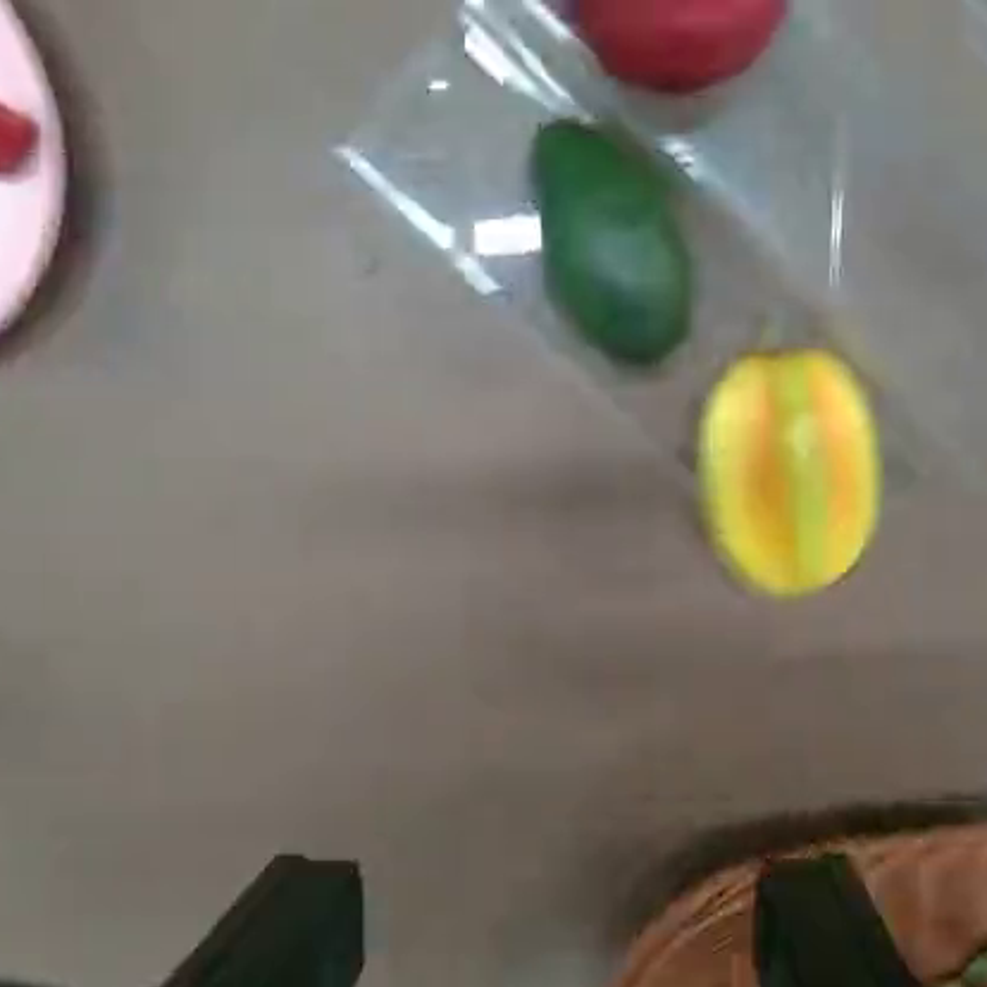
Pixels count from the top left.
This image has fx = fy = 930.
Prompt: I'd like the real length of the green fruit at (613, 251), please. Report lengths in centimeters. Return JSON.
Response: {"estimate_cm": 8.6}

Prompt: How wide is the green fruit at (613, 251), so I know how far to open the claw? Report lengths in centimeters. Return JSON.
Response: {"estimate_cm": 5.2}

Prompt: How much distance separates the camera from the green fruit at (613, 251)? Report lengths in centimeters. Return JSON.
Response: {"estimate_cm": 34.2}

